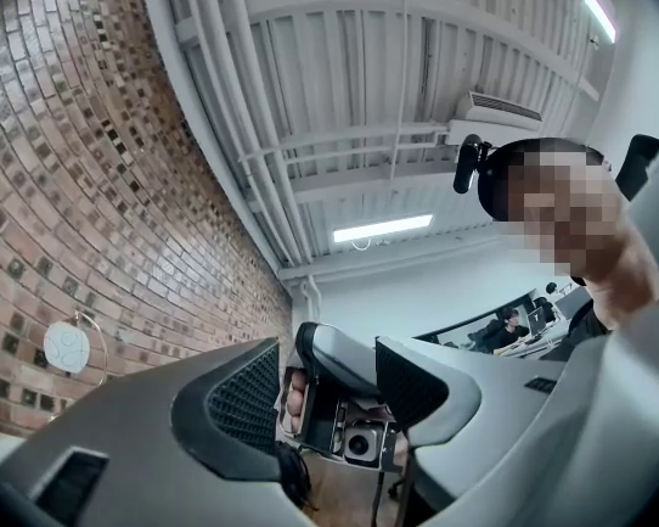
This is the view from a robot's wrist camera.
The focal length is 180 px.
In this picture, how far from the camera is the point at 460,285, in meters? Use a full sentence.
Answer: The point at 460,285 appears at a camera distance of 2.89 meters.
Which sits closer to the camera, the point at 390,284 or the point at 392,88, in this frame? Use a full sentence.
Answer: Of the point at 392,88 and the point at 390,284, the one nearer the lens is the point at 392,88.
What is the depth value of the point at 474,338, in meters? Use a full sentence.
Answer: In this image, the depth of the point at 474,338 is roughly 2.53 meters.
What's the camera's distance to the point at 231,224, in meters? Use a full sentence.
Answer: The point at 231,224 has a depth from the camera of 1.43 meters.
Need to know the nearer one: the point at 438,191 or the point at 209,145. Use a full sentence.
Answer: Of the point at 438,191 and the point at 209,145, the camera is closer to the point at 209,145.
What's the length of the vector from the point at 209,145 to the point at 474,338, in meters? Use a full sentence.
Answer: The point at 474,338 lies at a distance from the point at 209,145 of about 4.23 meters.
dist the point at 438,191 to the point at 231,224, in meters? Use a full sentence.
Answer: In the real scene, the point at 438,191 and the point at 231,224 are separated by 2.67 meters, point to point.
